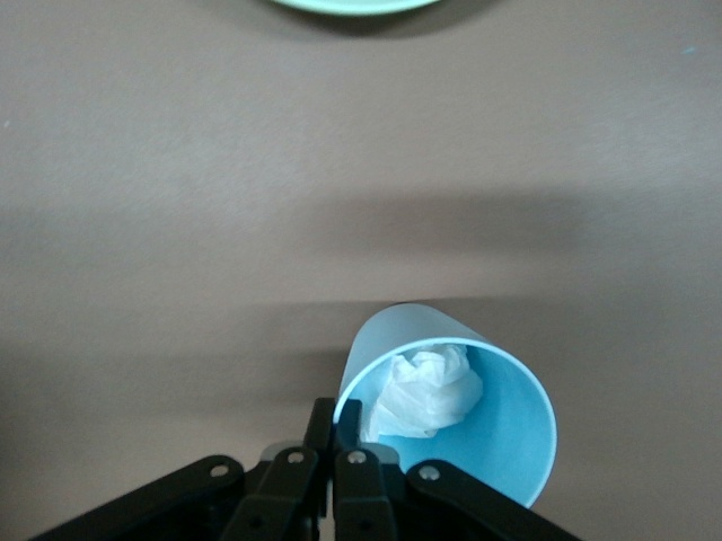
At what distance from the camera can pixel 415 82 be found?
203 millimetres

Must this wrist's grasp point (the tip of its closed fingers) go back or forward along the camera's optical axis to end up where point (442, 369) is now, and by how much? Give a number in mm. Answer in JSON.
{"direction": "forward", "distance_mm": 24}

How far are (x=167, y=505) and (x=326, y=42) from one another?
19.1 centimetres

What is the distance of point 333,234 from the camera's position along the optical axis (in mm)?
216

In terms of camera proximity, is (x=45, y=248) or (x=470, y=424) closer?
(x=470, y=424)

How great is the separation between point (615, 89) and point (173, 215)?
22.0 centimetres

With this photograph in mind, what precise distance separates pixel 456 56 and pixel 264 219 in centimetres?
11.8

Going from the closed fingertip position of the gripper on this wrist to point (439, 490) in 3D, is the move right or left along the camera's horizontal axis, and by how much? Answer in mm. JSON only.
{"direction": "right", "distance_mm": 28}

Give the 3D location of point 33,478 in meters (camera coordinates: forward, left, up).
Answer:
(0.242, 0.185, -0.113)

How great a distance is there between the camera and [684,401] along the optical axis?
0.753 ft

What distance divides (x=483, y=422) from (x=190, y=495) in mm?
128

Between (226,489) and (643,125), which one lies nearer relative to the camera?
(226,489)

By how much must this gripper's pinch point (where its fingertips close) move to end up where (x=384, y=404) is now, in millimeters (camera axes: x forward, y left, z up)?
(26, -19, 6)

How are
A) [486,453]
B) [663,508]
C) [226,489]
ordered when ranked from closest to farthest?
1. [226,489]
2. [486,453]
3. [663,508]

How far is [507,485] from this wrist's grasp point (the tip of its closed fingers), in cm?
6.4

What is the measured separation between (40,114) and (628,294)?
302 millimetres

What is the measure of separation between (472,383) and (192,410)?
0.485ft

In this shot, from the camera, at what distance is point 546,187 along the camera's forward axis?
0.211 m

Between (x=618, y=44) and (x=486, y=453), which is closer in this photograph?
(x=486, y=453)

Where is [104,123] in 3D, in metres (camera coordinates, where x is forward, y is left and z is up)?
(0.208, 0.125, 0.073)

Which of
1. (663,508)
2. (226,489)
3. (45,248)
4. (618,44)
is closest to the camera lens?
(226,489)

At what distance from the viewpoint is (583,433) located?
0.233 metres

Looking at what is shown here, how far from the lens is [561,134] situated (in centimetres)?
20.6

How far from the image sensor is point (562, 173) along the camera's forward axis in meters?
0.209

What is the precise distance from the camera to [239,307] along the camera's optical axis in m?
0.223

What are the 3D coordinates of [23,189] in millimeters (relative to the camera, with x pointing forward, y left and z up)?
(214, 168, 42)

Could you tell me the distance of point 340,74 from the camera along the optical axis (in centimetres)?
20.2
